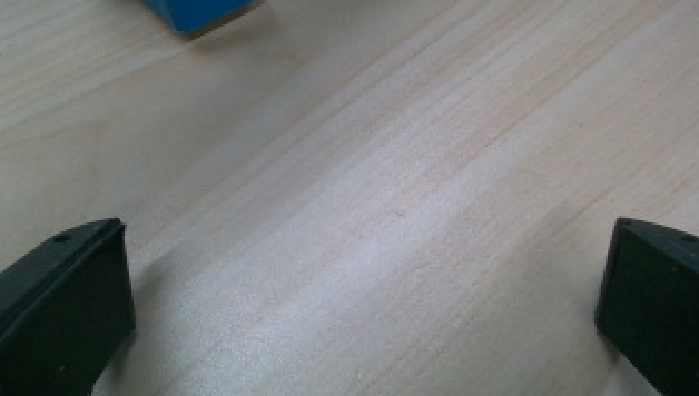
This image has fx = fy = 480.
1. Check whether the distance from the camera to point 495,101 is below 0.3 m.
Yes
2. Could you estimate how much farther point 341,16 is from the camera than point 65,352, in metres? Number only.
0.072
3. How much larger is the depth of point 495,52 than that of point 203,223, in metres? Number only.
0.030
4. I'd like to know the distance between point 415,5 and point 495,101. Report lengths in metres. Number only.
0.039
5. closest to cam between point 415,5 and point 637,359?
point 637,359
